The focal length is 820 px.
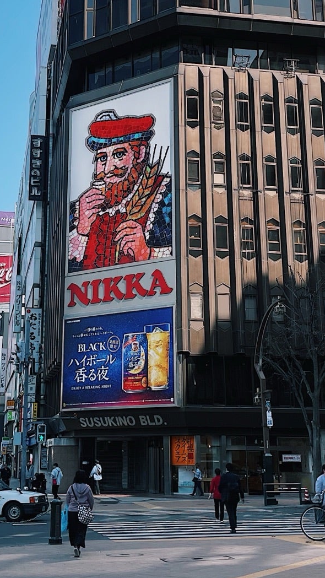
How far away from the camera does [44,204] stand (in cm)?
7526

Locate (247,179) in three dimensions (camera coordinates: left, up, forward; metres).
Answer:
(-5.33, 6.84, 51.35)

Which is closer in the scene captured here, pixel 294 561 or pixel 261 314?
pixel 294 561

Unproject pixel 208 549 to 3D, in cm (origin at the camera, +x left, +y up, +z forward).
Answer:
(-103, -587, 1916)

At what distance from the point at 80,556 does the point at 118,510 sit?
16477 mm

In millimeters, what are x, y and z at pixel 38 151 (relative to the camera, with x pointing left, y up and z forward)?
(11562, 12817, 75614)

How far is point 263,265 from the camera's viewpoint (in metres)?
50.0

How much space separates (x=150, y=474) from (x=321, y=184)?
20940 mm

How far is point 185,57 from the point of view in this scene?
53646 millimetres

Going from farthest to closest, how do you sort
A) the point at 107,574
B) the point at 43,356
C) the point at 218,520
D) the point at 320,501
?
the point at 43,356
the point at 218,520
the point at 320,501
the point at 107,574

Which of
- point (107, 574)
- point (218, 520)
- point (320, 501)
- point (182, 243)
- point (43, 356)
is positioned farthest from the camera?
point (43, 356)

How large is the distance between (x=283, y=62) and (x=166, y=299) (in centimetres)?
1880

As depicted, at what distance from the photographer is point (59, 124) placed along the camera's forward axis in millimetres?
65440

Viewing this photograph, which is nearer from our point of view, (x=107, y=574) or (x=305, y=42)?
(x=107, y=574)

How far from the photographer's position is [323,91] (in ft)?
174

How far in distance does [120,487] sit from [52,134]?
113 ft

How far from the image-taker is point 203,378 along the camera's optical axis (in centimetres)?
4868

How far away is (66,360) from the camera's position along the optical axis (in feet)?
170

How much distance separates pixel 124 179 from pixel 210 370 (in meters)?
13.1

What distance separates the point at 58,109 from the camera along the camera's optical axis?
221 feet

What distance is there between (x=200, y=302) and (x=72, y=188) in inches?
474

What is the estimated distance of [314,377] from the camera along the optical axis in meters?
42.0

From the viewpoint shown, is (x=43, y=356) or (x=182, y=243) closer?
(x=182, y=243)
